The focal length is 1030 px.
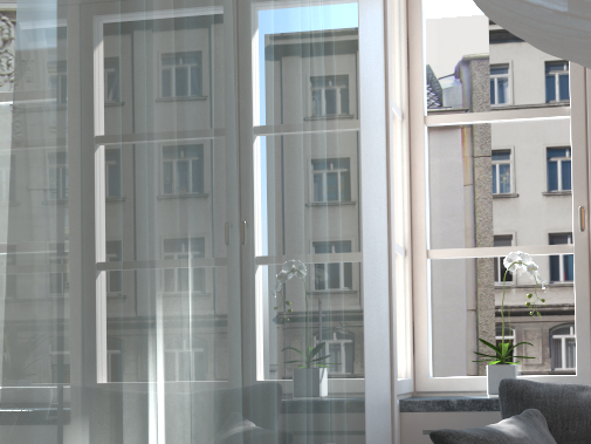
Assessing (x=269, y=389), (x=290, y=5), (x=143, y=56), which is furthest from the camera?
(x=290, y=5)

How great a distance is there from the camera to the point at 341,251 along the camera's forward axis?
2857 millimetres

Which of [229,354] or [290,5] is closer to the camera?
[229,354]

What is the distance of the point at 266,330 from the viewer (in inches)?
84.0

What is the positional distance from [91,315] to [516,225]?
200 feet

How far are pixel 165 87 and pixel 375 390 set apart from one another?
1.78 meters

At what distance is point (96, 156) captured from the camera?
1.43m

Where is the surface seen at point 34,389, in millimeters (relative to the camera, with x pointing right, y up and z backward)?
(-304, -196, -1226)

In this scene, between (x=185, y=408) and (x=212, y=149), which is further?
(x=212, y=149)

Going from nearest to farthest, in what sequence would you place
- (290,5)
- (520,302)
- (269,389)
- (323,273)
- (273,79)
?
(269,389) → (273,79) → (290,5) → (323,273) → (520,302)

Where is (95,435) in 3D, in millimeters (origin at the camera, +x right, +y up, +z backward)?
(-262, -280, -1366)

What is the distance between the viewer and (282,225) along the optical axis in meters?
2.30

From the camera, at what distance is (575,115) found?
3.97 meters

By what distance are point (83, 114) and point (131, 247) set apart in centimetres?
21

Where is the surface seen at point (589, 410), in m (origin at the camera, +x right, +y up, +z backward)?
(0.93, -0.60, -3.19)

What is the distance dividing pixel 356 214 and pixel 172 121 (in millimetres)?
1435

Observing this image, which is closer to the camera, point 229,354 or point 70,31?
point 70,31

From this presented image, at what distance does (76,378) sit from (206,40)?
0.77 metres

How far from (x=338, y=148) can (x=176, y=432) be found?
140 centimetres

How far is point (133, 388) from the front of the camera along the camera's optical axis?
4.89 feet

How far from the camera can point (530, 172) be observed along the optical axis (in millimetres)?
60621

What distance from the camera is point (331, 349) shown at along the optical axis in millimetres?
2693

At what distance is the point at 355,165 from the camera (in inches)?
122
